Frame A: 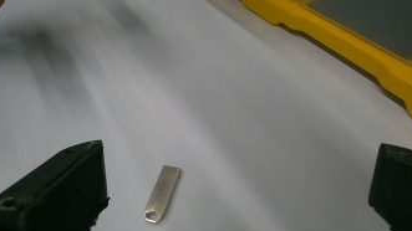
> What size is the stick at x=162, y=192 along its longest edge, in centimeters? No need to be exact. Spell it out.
Four centimetres.
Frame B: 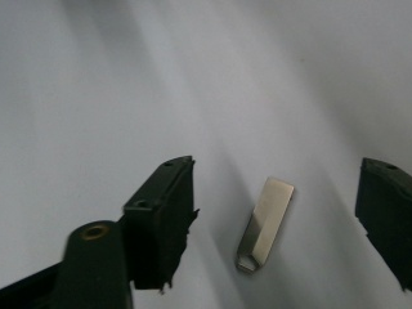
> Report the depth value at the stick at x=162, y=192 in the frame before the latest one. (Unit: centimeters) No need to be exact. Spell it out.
Seventeen centimetres.
